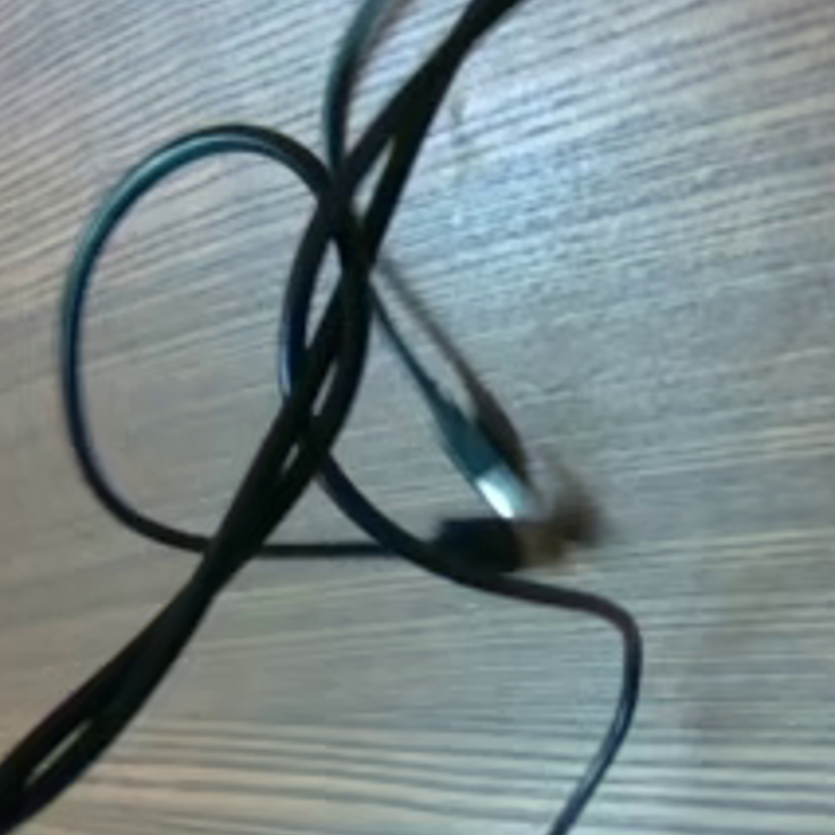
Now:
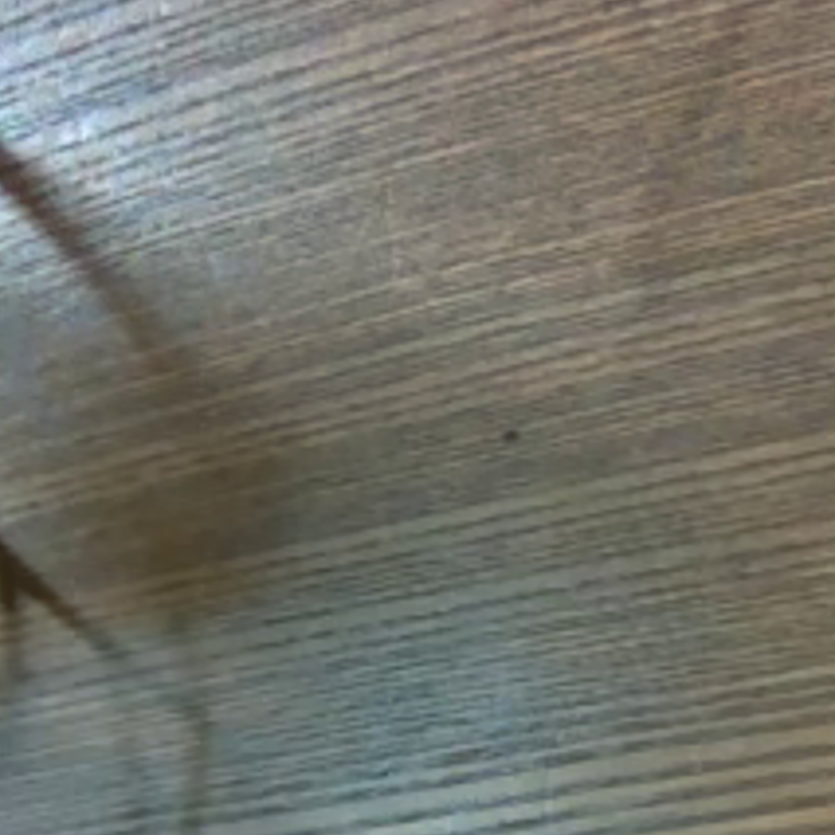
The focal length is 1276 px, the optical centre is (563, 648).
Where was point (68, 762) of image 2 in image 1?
[797, 670]
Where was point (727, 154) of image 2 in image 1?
out of view
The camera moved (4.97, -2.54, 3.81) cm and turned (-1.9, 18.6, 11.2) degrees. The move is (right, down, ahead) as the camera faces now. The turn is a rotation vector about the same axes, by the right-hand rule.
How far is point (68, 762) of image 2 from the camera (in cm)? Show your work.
In image 1: (797, 670)
Lens distortion: small
Corrected for the turn = (797, 670) rotated by (1.9, -18.6, -11.2) degrees = (377, 623)
Parallax in x = 377 - 68 = 309 px
Pixels from centre = 377 - 563 = -186 px
Depth = (focal length · move right - pixels from centre · move ahead) / parallax = (1276 · 4.97 - (-186) · 3.81) / 309 = (6341.72 - (-708.66)) / 309 = 7050.38 / 309 = 22.8 cm
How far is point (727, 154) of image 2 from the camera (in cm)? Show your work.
In image 1: out of view, so can't triangulate
Estimated depth ≈ 16.0 cm
